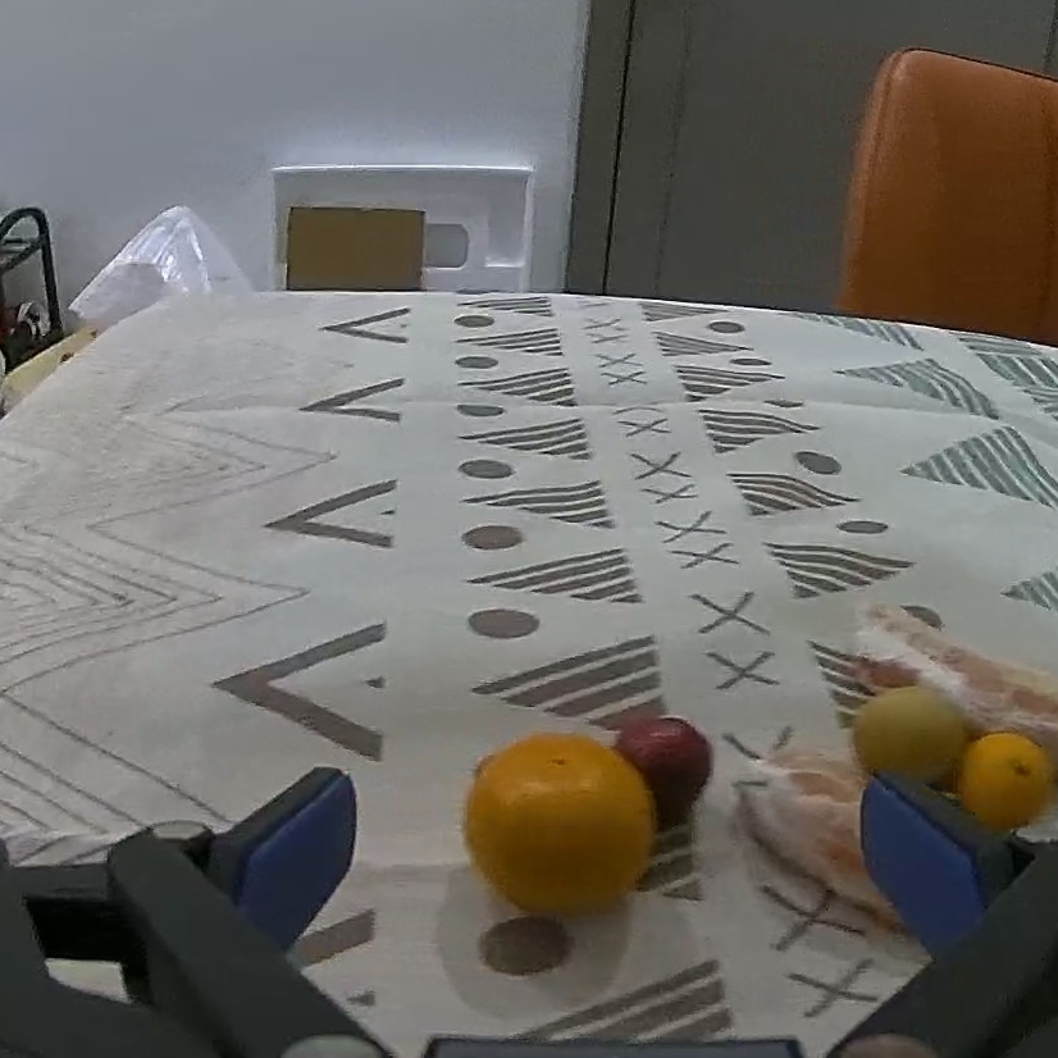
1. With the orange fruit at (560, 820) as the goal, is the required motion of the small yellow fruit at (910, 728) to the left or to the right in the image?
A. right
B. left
B.
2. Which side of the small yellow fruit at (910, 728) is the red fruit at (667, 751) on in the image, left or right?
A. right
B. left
B.
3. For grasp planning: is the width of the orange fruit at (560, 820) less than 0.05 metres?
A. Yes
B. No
A.
